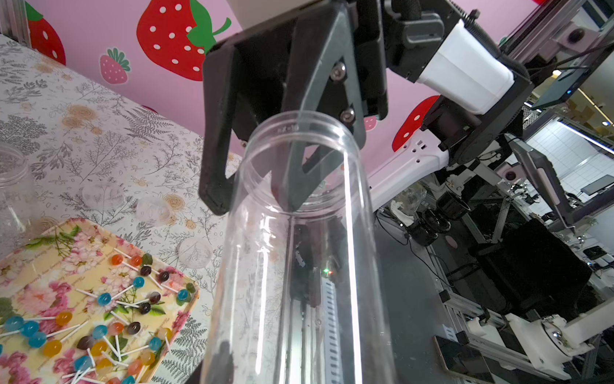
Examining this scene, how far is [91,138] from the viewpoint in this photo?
0.465 m

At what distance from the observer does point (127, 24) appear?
55.7 cm

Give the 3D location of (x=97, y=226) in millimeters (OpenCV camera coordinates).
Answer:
(-317, 49, 357)

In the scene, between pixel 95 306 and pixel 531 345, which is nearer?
pixel 95 306

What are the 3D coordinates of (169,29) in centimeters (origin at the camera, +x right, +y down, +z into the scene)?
(-30.7, -33.5, 56.0)

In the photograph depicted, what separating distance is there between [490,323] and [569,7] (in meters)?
0.746

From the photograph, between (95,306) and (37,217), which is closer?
(95,306)

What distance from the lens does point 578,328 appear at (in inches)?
27.43

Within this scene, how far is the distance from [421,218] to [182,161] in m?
0.774

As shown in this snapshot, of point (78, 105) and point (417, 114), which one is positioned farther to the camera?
point (417, 114)

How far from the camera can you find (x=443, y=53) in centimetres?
23.3

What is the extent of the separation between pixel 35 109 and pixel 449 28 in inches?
25.92

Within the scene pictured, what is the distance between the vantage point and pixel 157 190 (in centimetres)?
46.2

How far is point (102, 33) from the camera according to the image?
1.865 feet

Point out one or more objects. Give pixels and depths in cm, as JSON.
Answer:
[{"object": "tray", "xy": [45, 248], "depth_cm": 30.8}]

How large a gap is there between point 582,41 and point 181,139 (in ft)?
2.885

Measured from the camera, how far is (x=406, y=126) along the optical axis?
710mm

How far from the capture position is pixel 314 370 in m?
0.064
